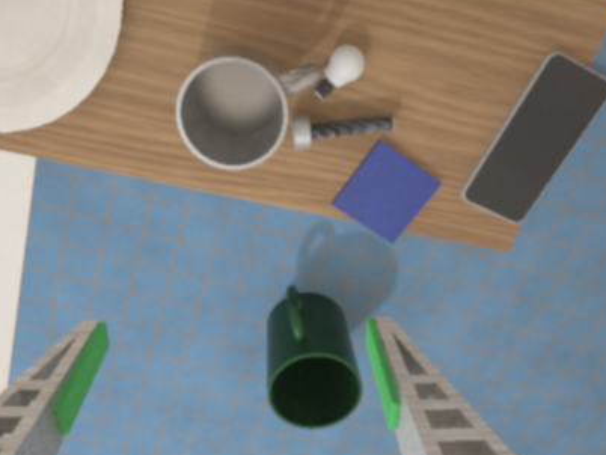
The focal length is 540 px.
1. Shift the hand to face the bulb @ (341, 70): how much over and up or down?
2.6 inches to the right, then 0.9 inches up
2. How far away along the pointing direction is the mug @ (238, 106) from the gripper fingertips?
about 14.7 inches
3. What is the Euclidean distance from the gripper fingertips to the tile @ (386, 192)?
about 15.9 inches
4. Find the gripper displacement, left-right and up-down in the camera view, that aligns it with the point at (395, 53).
4.6 inches to the right, then 1.3 inches up
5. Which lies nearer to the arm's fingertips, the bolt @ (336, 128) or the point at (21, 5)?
the bolt @ (336, 128)
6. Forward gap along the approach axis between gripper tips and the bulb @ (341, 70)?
about 13.9 inches
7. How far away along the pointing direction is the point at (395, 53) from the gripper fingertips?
about 15.0 inches
